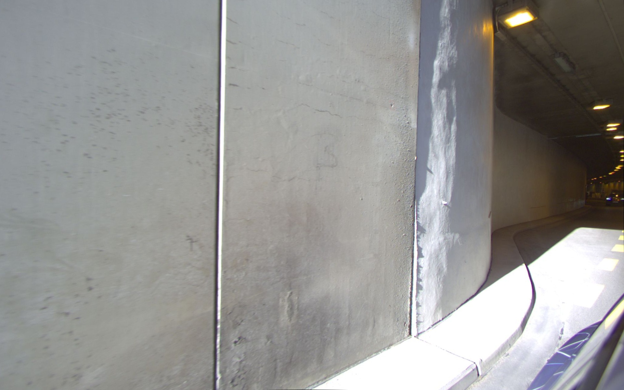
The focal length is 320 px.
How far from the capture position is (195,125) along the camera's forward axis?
166 cm

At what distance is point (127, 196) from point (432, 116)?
113 inches

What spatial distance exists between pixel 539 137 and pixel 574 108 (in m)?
4.28

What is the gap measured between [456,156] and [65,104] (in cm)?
360

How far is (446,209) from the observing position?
139 inches

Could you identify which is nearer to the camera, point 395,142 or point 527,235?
point 395,142

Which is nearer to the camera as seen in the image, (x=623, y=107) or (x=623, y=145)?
(x=623, y=107)

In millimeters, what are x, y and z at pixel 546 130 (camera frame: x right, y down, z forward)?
(12070, -2974, 16329)

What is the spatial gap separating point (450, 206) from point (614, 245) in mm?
8900

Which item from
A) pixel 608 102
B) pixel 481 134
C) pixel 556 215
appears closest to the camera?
pixel 481 134

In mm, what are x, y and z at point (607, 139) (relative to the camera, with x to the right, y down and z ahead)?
(18000, -2976, 19370)

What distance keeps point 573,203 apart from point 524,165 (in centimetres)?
1417

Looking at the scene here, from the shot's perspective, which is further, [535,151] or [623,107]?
[535,151]

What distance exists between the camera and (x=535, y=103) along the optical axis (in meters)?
11.5

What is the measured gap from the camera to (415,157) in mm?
3072

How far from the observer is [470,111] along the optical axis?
4.06 meters

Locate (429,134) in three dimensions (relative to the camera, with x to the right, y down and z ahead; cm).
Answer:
(123, -56, 326)

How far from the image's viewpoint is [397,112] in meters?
2.87

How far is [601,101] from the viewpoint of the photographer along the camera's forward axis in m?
10.5

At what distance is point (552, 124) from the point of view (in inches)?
585

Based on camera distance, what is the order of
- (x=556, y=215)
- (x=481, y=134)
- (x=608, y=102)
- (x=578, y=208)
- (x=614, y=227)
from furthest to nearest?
1. (x=578, y=208)
2. (x=556, y=215)
3. (x=614, y=227)
4. (x=608, y=102)
5. (x=481, y=134)

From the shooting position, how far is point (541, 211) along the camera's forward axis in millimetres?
16537

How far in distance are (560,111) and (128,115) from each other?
1541 cm
